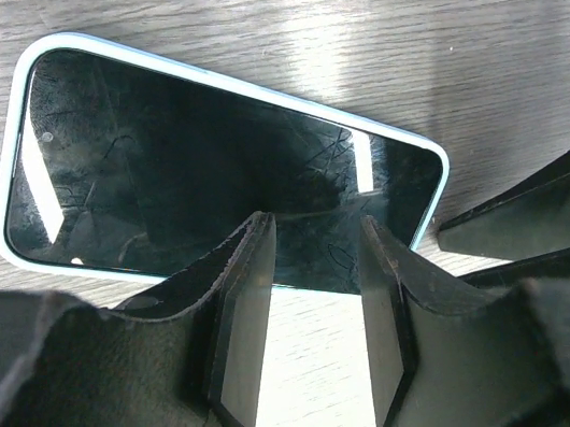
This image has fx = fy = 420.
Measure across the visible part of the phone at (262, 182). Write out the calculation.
Real size: about 15.9 cm
Opposite edges: (3, 144), (435, 208)
Size in the image = sqrt((435 - 3)^2 + (208 - 144)^2) = 437 px
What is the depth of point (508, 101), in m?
0.188
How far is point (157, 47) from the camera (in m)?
0.131
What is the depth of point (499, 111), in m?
0.189
